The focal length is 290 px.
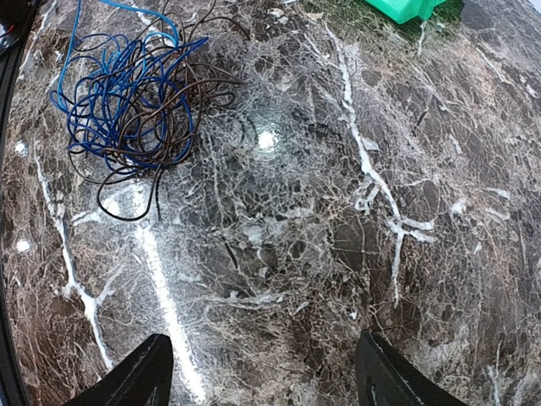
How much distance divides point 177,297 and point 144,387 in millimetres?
104

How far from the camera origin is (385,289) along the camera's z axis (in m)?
0.16

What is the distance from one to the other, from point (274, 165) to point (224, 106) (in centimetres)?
6.0

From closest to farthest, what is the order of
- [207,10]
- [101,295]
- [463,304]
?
[463,304] < [101,295] < [207,10]

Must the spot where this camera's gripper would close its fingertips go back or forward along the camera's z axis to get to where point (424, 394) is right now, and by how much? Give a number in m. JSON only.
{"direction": "back", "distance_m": 0.041}

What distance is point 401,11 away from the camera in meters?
0.17

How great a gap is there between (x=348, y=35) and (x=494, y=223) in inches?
7.38

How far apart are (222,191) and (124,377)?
13.6 cm

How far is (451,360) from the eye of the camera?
0.14m

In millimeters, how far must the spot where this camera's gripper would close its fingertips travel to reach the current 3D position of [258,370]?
76

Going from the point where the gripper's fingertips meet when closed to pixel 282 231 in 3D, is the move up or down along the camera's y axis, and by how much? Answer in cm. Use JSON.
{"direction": "up", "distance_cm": 3.5}

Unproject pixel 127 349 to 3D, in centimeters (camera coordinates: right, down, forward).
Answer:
(-9.2, 9.9, 16.5)

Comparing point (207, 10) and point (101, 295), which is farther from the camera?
point (207, 10)

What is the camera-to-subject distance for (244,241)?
0.576 ft

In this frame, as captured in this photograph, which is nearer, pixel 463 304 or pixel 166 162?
pixel 463 304

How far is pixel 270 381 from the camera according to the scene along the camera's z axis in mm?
150

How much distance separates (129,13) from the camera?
261mm

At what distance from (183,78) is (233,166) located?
9.5cm

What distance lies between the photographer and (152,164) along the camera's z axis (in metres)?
0.20

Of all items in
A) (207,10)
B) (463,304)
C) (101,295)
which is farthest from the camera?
(207,10)

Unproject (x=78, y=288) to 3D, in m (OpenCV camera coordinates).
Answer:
(-0.138, 0.064, 0.180)

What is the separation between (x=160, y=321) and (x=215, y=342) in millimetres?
38

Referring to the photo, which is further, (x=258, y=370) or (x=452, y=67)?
(x=452, y=67)

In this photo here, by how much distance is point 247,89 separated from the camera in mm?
206

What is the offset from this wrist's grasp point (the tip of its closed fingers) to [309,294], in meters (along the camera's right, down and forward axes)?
(0.027, 0.001, 0.069)

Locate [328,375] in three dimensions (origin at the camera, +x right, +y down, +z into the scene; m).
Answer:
(0.039, 0.101, 0.147)

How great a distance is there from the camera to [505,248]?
0.492ft
